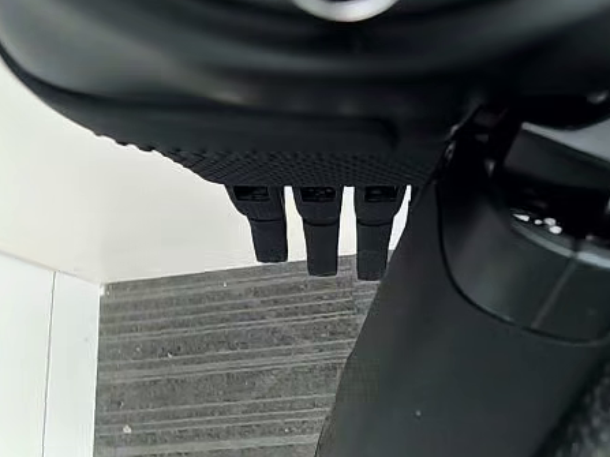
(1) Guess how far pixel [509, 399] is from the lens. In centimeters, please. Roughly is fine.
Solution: 6 cm, roughly.
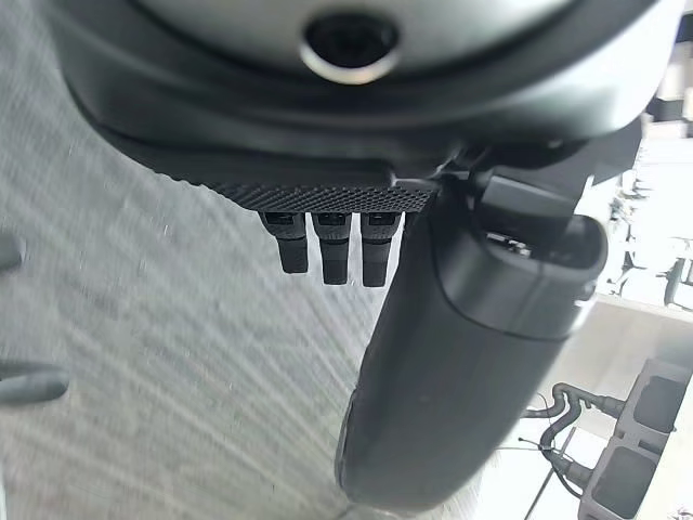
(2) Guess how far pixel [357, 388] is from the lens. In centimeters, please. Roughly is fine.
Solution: 7 cm, roughly.
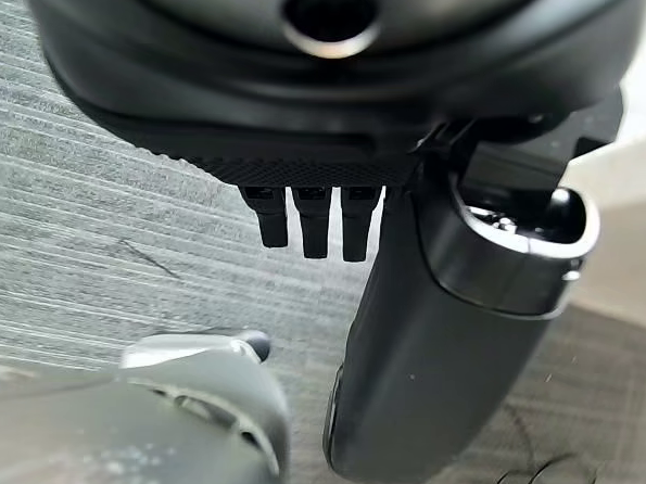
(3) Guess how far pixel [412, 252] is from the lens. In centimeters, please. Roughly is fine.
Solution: 7 cm, roughly.
